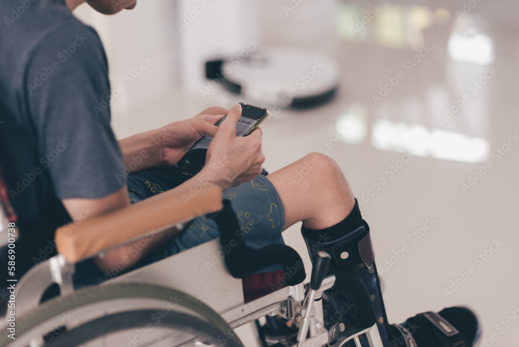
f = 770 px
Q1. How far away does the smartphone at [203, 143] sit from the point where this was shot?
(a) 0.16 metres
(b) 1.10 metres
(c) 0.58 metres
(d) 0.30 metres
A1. b

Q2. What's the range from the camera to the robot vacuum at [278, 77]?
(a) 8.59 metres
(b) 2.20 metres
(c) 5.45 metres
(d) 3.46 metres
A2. b

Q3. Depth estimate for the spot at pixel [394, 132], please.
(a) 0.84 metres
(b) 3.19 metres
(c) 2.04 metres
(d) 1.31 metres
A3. c

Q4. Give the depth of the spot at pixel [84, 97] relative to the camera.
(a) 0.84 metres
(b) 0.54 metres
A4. a

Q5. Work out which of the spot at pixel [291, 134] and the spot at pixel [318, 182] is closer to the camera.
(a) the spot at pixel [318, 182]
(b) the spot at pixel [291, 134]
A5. a

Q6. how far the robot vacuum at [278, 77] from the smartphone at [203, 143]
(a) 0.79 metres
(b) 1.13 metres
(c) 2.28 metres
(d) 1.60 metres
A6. b

